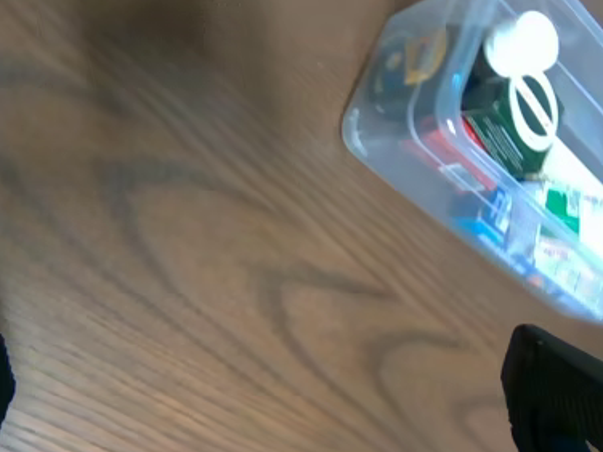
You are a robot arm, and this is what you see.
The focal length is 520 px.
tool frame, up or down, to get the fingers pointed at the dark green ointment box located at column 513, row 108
Down.
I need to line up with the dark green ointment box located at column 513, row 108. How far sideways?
Right 164 millimetres.
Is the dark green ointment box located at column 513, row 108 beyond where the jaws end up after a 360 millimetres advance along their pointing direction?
No.
